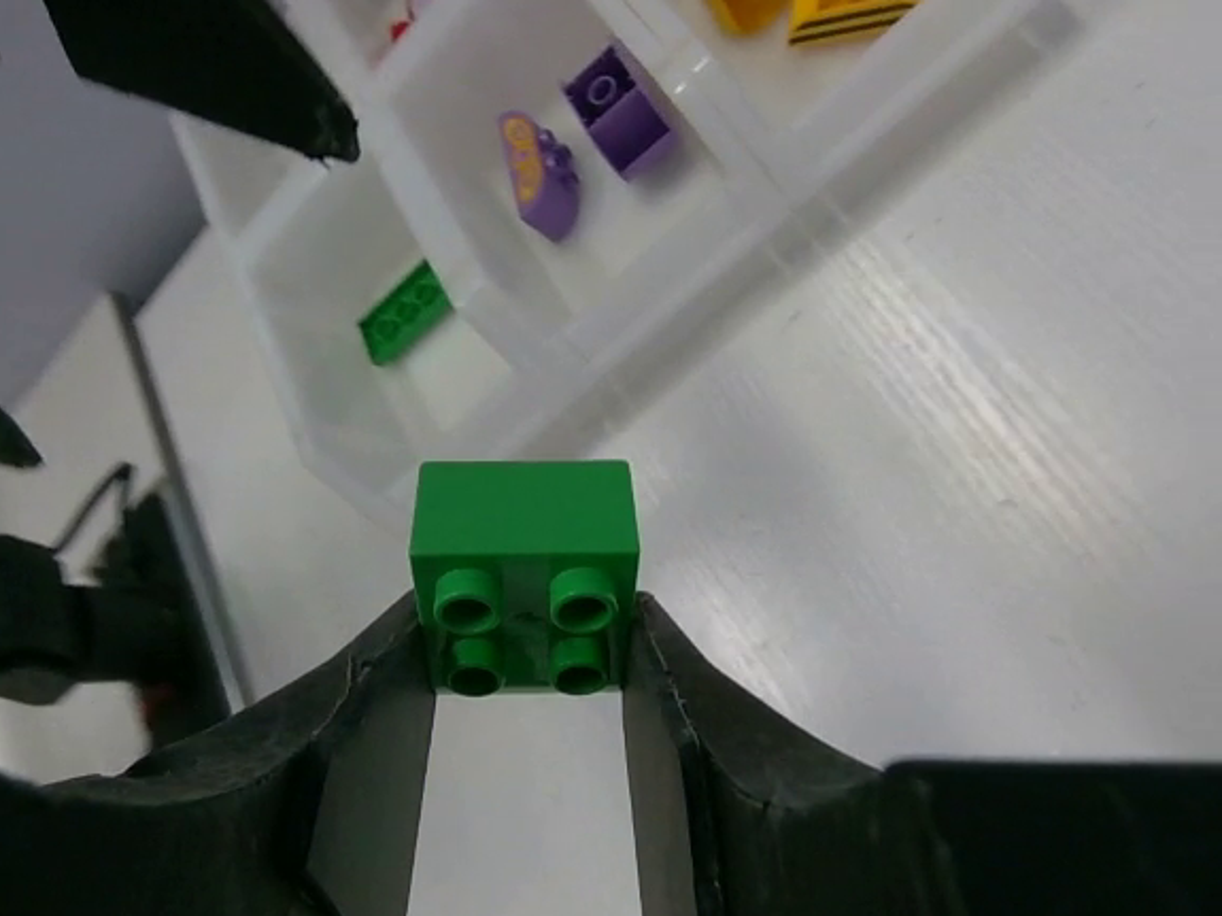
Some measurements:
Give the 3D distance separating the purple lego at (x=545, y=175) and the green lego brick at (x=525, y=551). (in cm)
33.2cm
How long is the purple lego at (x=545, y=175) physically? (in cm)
6.2cm
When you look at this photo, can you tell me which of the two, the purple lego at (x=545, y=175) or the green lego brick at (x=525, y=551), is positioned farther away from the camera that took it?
the purple lego
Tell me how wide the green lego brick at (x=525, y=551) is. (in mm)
31mm
